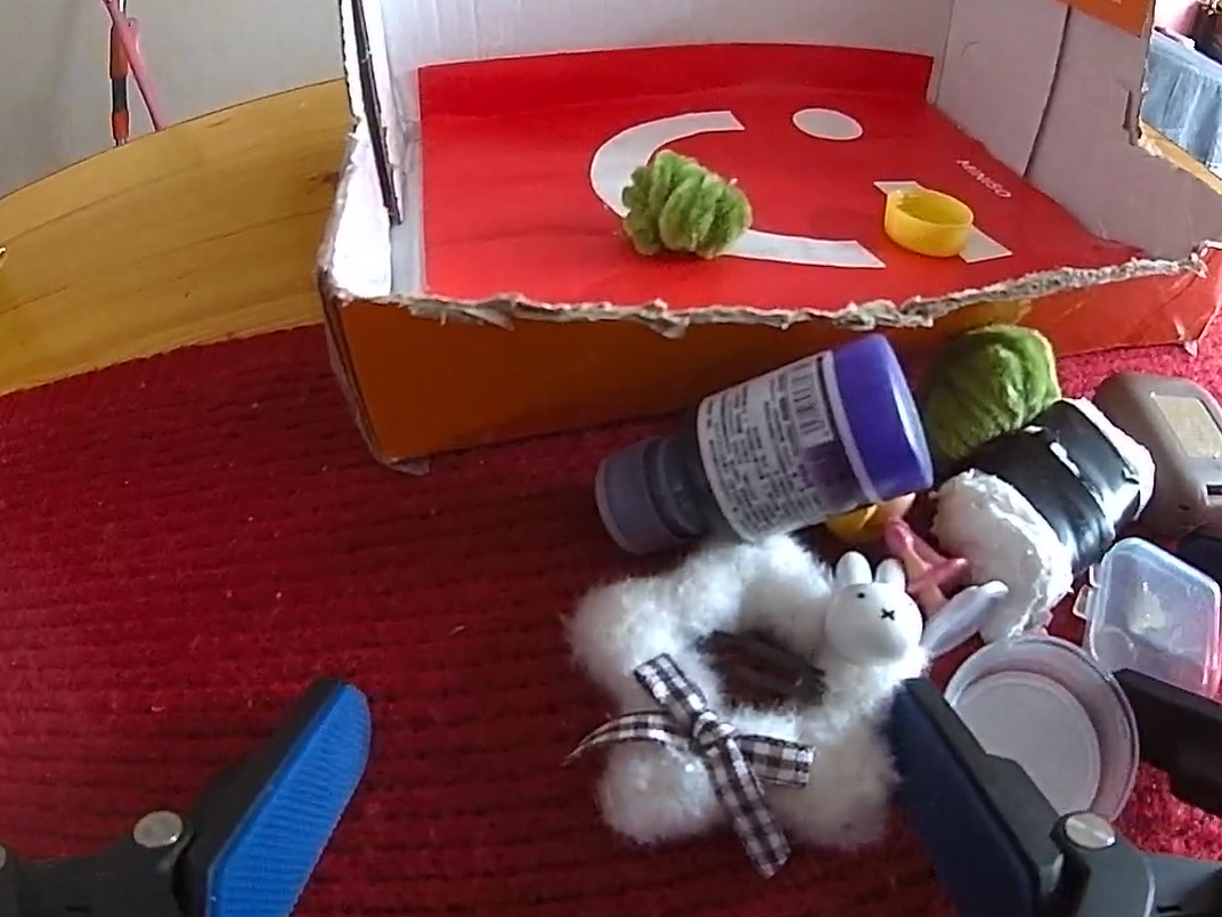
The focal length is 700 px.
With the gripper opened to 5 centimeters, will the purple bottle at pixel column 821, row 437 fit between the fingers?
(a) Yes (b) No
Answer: (a) Yes
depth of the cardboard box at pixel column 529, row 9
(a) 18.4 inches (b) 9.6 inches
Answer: (b) 9.6 inches
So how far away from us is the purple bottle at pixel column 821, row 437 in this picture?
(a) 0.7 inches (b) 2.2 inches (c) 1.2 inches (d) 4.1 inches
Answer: (d) 4.1 inches
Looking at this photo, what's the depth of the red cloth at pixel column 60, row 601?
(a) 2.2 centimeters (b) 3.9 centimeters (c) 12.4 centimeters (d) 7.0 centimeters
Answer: (c) 12.4 centimeters
